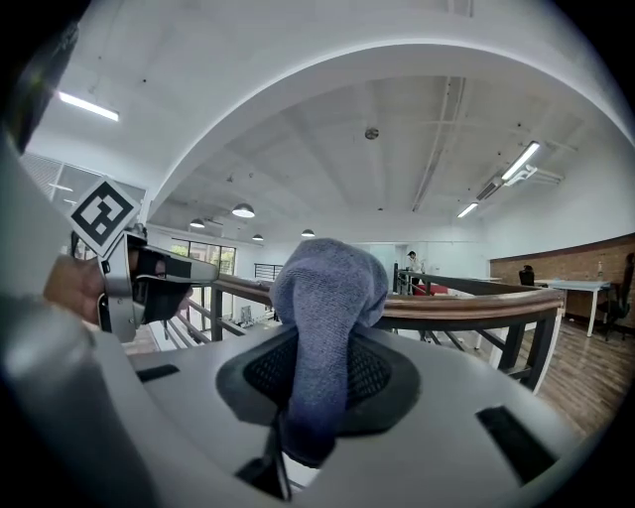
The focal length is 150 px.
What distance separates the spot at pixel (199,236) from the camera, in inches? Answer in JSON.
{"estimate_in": 220.6}
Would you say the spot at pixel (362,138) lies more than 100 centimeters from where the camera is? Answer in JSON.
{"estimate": true}
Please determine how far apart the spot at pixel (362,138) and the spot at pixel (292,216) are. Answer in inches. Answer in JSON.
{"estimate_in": 212.6}
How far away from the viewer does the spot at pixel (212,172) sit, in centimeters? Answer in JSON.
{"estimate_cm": 348.4}
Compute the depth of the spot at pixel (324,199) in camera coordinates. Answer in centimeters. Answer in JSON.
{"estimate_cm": 565.4}
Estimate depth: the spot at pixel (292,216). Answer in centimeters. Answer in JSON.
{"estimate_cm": 746.1}
